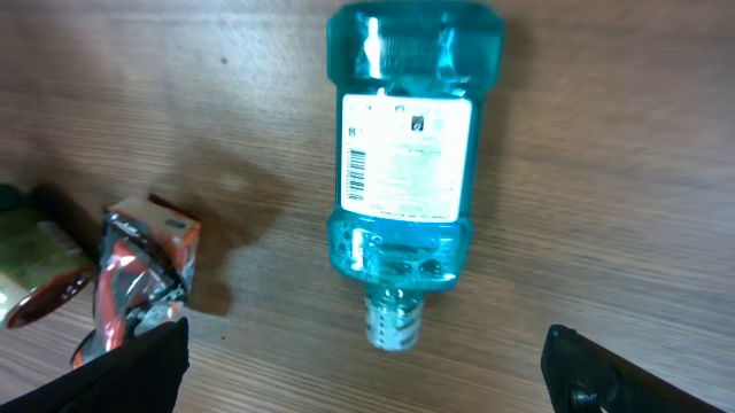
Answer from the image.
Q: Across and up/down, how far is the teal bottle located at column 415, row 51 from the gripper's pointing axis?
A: 20 mm to the right, 66 mm up
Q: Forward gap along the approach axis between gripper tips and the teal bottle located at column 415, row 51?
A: 89 mm
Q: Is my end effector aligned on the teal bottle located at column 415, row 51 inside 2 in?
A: no
